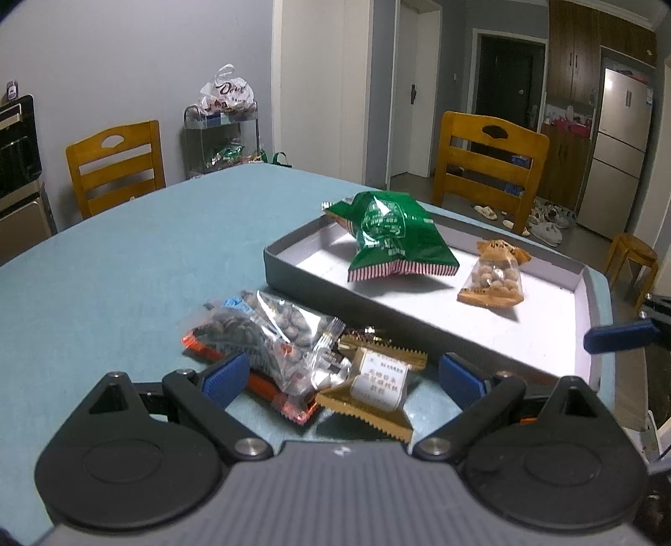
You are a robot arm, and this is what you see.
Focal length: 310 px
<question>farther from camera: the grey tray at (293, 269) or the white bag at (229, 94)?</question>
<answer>The white bag, by depth.</answer>
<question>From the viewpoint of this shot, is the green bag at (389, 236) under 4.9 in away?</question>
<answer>No</answer>
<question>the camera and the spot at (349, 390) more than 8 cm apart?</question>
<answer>Yes</answer>
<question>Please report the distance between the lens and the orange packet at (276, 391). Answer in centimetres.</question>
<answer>18.2 cm.</answer>
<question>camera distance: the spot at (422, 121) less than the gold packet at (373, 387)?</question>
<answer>No</answer>
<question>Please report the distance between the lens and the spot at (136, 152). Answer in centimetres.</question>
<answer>It's roughly 107.1 cm from the lens.</answer>
